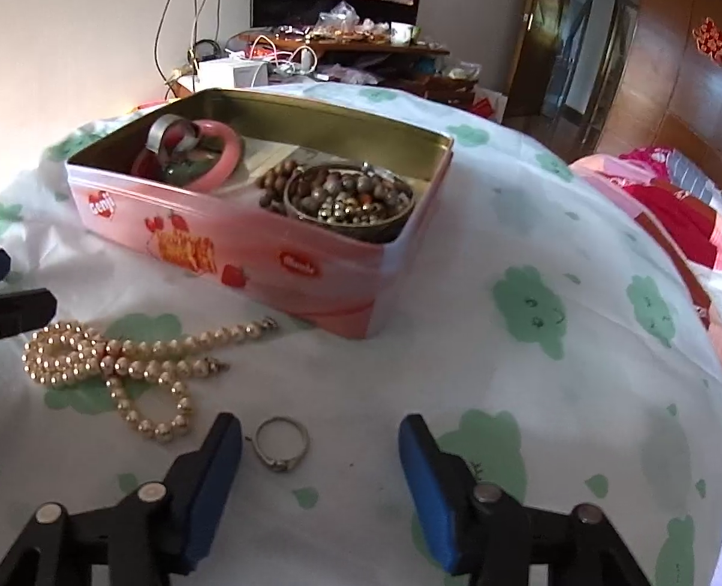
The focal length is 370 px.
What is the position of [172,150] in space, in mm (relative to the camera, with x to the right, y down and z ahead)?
(-116, -94, 200)

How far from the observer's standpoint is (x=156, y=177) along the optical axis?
20.7cm

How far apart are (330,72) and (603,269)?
1.270 metres

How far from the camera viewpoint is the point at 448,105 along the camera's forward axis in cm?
168.9

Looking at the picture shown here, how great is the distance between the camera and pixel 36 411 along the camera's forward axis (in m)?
0.097

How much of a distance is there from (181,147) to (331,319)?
15.9cm

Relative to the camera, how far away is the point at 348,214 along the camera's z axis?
171mm

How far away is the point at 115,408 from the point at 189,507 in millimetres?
72

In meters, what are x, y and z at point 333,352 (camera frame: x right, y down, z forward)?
(-0.011, 0.024, 0.145)

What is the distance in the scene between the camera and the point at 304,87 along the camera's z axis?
0.370m

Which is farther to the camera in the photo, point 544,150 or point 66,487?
point 544,150

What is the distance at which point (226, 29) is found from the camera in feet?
3.668

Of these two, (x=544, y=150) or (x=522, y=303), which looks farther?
(x=544, y=150)

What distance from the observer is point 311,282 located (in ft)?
0.451

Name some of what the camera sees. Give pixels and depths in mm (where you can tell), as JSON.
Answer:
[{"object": "counter", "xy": [537, 400], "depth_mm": 140}, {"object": "pearl necklace", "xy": [129, 364]}, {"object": "tin", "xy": [231, 256], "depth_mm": 145}, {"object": "ring", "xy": [283, 443]}]

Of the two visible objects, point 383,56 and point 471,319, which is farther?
point 383,56

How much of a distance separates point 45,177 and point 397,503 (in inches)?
12.16

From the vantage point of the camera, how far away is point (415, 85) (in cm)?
145.9
